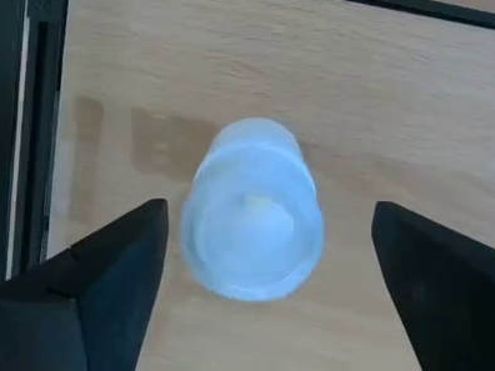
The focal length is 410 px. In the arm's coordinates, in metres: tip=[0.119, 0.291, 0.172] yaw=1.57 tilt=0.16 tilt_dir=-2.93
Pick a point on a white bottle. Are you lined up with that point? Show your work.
White bottle: at (251, 216)
Going straight down, the gripper lands at: (272, 220)
Offset right in the picture ≈ -0.006 m
Offset up in the picture ≈ 0.010 m
Picture right, in the arm's axes = (cos(yaw), sin(yaw)) = (cos(1.57), sin(1.57)) = (0.001, 1.000)
Picture up, in the arm's axes = (-sin(yaw), cos(yaw)) = (-1.000, 0.001)
Move = offset right · picture right + offset up · picture up = -0.006 · (0.001, 1.000) + 0.010 · (-1.000, 0.001) = (-0.010, -0.006) m
New position = tip + move = (0.119, 0.291) + (-0.010, -0.006) = (0.109, 0.285) m
Distance to move = √((-0.010)² + (-0.006)²) = 0.012 m
Lined up (within 0.02 m)? 0.012 < 0.02, so yes
